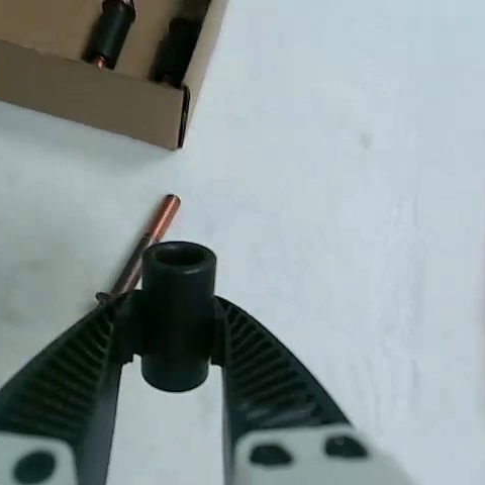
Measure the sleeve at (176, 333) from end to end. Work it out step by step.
Real span ≈ 4.3 cm
Opposite edges: (175, 391), (180, 242)
Span in pixels = √((180 − 175)² + (391 − 242)²) = 149 px
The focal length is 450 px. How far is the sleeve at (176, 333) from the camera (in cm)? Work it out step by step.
Distance from the camera = focal length × real span ÷ span in pixels = 450 × 4.3 ÷ 149 = 13.0 cm
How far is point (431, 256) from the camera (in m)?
0.253
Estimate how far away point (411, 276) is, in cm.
24.8
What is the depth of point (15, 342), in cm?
21.9
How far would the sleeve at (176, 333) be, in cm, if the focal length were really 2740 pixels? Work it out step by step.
Distance from the camera = focal length × real span ÷ span in pixels = 2740 × 4.3 ÷ 149 = 79.1 cm
